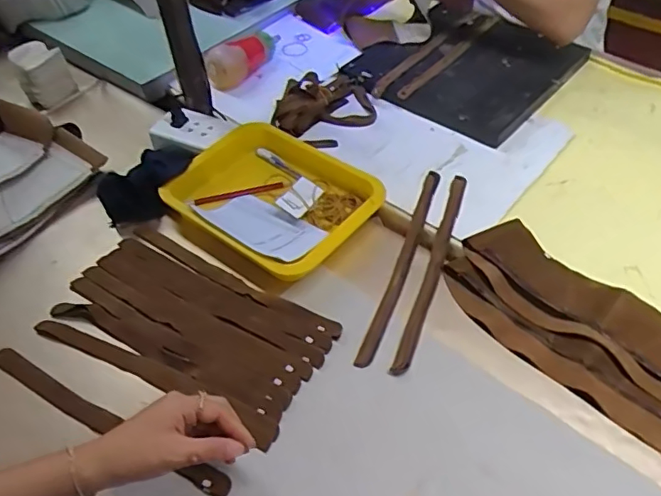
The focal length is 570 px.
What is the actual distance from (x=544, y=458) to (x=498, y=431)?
0.148 ft

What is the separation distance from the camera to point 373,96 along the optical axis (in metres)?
0.884

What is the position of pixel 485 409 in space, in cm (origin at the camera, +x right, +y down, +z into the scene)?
(14.9, 15.6, 54.8)

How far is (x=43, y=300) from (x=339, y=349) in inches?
13.85

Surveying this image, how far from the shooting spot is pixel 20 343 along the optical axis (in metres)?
0.628

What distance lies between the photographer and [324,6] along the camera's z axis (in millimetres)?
1095

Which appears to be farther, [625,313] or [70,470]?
[625,313]

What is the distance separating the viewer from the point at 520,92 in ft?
2.798

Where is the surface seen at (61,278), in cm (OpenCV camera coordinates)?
(-32.5, 3.6, 68.5)

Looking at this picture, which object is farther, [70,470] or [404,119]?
[404,119]

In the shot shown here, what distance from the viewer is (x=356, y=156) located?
80.9 cm

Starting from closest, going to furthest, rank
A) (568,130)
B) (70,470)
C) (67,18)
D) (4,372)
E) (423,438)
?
(70,470) < (423,438) < (4,372) < (568,130) < (67,18)

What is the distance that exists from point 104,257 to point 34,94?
38.3cm

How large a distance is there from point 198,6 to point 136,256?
60.8cm

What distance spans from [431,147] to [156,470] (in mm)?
554

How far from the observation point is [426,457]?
528mm

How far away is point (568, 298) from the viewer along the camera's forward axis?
2.016ft

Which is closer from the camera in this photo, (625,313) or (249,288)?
(625,313)

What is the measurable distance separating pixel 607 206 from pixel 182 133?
585 millimetres

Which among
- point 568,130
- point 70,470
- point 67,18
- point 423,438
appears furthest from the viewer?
point 67,18

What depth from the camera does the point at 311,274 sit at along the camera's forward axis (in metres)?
0.671

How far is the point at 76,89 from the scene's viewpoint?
37.13 inches

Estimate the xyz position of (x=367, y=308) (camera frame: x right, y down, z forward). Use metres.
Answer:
(0.041, 0.068, 0.641)
